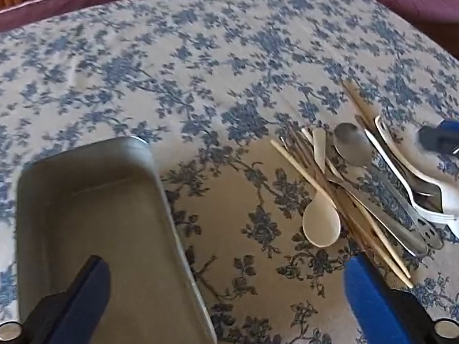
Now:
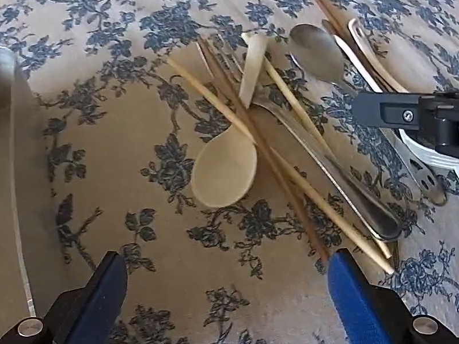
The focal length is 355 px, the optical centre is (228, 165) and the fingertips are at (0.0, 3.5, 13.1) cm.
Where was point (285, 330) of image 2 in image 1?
[341, 327]
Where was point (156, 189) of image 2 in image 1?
[253, 242]
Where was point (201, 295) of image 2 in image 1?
[288, 308]
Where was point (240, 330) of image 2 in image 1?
[313, 328]
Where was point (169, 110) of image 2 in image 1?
[254, 188]
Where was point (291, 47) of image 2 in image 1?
[335, 140]
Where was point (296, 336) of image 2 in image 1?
[347, 331]
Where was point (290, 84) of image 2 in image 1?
[336, 168]
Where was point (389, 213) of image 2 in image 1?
[409, 250]
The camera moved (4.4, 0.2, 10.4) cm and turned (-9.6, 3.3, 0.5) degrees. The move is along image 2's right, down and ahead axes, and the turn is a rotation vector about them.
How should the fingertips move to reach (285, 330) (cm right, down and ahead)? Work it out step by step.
Same point in image 1: (341, 327)
Lens distortion: too large to triangulate
Depth ~ 15.4 cm
Right of the camera ~ 2.7 cm
Down from the camera ~ 7.8 cm
From the fingertips = (right, down, depth) - fingertips = (2.7, 7.8, 15.4) - (0.0, 3.5, 13.1) = (2.7, 4.3, 2.3) cm
Would the fingertips close on that exact spot? no
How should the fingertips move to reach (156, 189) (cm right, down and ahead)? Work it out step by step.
Same point in image 1: (253, 242)
Lens distortion: small
Without the rotation = (253, 242) rotated by (9.6, -3.3, -0.5) degrees = (233, 181)
Shift in x = 233 - 156 = 77 px
Pixels from centre = 233 - 228 = 5 px
Depth = (focal length * move right - pixels from centre * move ahead) / shift = (355 * 4.4 - 5 * 10.4) / 77 = (1562 - 52) / 77 = 1510 / 77 = 19.6 cm
Right of the camera = (x - centre x) * depth / focal length = (156 - 228) * 19.6 / 355 = -4.0 cm
Down from the camera = (y - centre y) * depth / focal length = (189 - 165) * 19.6 / 355 = 1.3 cm
From the fingertips = (right, down, depth) - fingertips = (-4.0, 1.3, 19.6) - (0.0, 3.5, 13.1) = (-4.0, -2.2, 6.5) cm
Would the fingertips close on that exact spot? no
